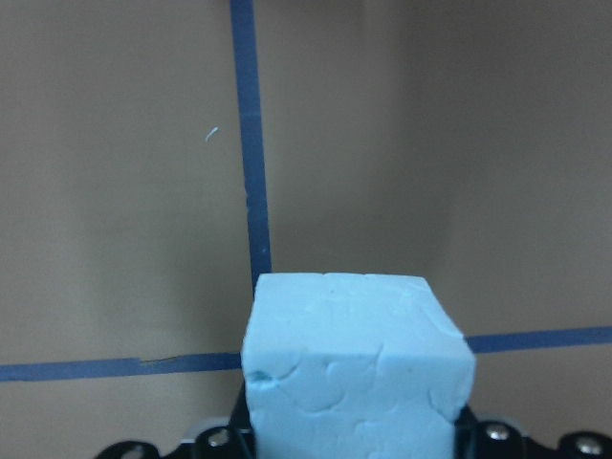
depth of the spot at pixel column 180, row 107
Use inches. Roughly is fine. 8 inches.
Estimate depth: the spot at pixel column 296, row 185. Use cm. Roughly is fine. 21 centimeters.
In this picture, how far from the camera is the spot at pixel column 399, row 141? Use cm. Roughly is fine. 21 centimeters.
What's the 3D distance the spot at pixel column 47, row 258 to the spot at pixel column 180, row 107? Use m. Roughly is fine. 0.10 meters.
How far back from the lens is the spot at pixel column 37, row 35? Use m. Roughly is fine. 0.19 meters.
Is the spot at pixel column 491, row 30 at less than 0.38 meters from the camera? Yep.
